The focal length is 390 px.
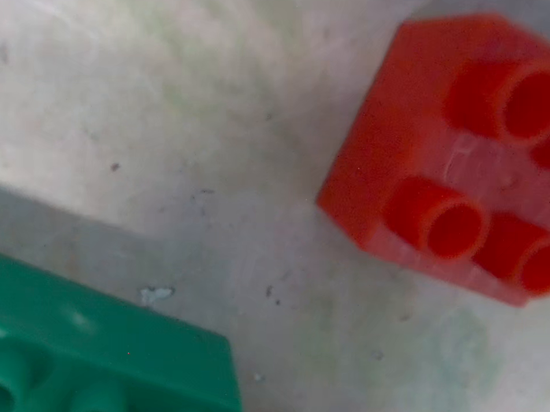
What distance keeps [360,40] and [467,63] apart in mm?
20

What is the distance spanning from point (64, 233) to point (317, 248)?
50mm

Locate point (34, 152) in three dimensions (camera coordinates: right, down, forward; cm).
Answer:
(-4.2, -0.9, 6.1)

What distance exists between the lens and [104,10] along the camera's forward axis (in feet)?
0.191

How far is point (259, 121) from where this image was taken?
71 millimetres

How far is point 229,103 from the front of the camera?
2.68 inches

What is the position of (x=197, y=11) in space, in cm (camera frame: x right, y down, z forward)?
(-1.3, -2.9, 6.2)

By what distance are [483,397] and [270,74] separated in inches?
3.60

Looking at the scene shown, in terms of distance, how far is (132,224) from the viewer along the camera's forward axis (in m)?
0.070

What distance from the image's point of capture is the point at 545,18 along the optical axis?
7.8 centimetres

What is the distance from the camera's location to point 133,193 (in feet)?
0.224

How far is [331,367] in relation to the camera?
93mm

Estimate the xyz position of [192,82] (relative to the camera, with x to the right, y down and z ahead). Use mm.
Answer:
(-14, -19, 65)

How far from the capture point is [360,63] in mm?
72

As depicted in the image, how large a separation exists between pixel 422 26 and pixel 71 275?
7.1 centimetres

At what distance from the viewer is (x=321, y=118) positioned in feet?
0.241

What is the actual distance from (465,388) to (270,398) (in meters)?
0.048
